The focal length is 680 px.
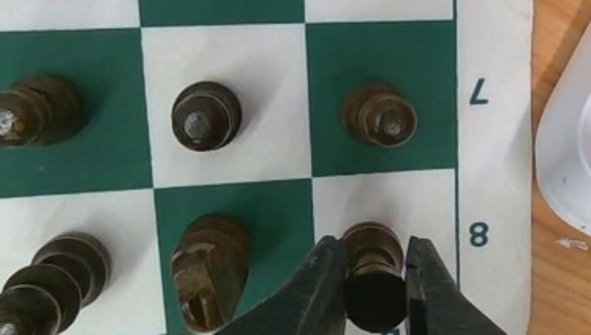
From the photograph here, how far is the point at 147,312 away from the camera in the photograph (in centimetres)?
17.1

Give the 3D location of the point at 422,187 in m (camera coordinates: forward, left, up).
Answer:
(0.169, -0.032, -0.005)

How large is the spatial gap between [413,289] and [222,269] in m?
0.046

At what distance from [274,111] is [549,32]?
0.073 metres

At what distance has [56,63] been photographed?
0.161 metres

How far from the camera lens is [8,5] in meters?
0.158

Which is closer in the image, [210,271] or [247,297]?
[210,271]

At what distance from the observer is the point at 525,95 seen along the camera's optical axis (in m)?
0.167

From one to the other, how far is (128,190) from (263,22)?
0.050 m

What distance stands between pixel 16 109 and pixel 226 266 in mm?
50

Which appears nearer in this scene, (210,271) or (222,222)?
(210,271)

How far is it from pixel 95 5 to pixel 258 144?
0.154 feet

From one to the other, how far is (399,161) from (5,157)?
9.0cm

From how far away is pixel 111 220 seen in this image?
0.548ft

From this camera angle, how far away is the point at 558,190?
0.149 m

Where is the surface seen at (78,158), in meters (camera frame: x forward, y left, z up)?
(0.164, 0.048, 0.002)

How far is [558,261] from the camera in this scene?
0.177m

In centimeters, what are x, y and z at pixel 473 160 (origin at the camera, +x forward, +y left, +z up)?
(16.9, -4.6, 0.2)

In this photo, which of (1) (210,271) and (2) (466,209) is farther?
(2) (466,209)

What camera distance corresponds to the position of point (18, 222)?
6.53 inches

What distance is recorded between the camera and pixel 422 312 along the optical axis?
9.7cm
